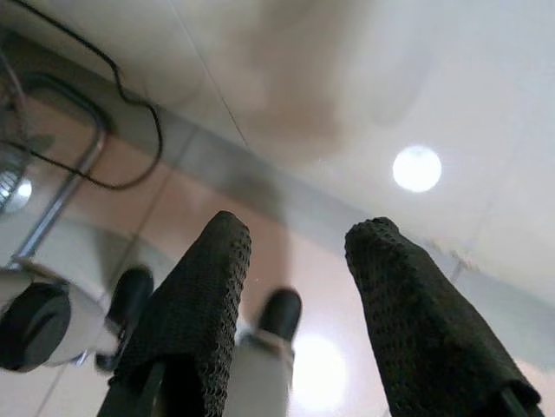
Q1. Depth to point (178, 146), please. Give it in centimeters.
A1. 72.2 centimeters

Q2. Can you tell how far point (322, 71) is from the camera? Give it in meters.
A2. 0.231 meters

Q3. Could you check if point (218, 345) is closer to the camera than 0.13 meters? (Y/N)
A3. Y

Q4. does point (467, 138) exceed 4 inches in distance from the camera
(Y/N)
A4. Y

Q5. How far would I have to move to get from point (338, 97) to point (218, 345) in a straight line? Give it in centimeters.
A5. 23.0 centimeters

